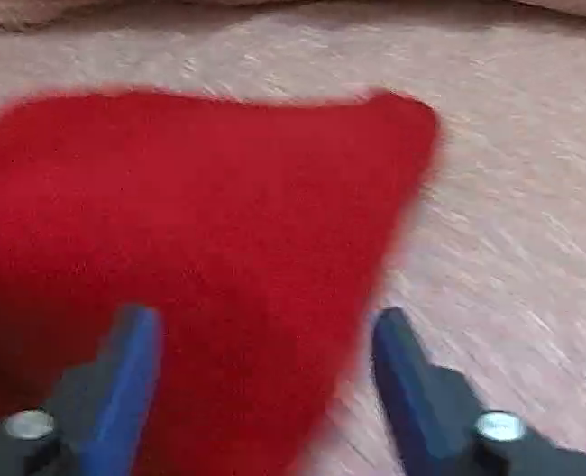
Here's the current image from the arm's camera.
Between point (458, 167) and point (416, 417), the one that comes first in depth is point (416, 417).
Between point (262, 42) and point (495, 367), the one that comes first in depth is point (495, 367).
Between point (480, 68) and point (347, 421), the one that comes first in depth is point (347, 421).
The distance separating point (347, 421) and point (416, 417) is roughly 14 cm.
Point (517, 7) has a depth from the camera of 43 cm.
Straight-line distance, point (262, 42) to point (458, 167): 19 cm.
A string stretched from point (480, 68) to point (517, 7) would measure 11 cm.
